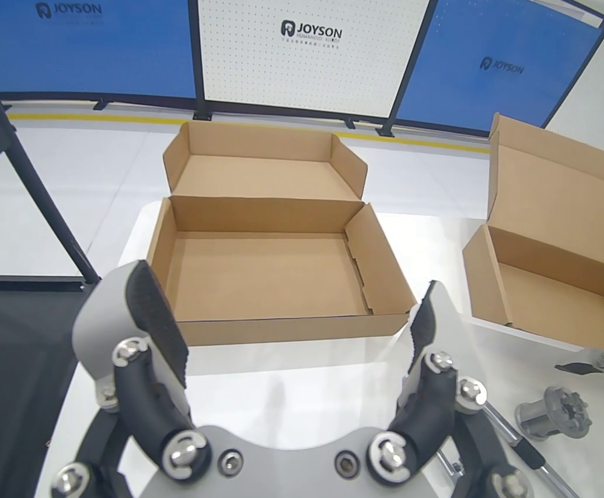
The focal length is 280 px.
Of the surface at column 379, row 72 and the hub seen at column 552, row 411, the more remote from the camera is the surface at column 379, row 72.
Relative to the camera, the surface at column 453, row 100 is deeper than the surface at column 517, row 277 by 1.731 m.
Comparing how far the surface at column 58, row 115 and the surface at column 536, row 466 are from the camera, the farther is the surface at column 58, row 115.
Weighing the surface at column 119, row 234 against the surface at column 306, row 258 for camera distance, the nearer is the surface at column 306, row 258.
The distance separating the surface at column 58, row 115 and the hub seen at column 552, row 411 is roughly 2.673 m.
A straight line from the surface at column 306, row 258 to the surface at column 453, row 100 would be 2.404 m long.
The Euclidean distance from the surface at column 379, row 72 to the surface at column 536, row 466 measures 2.303 m.
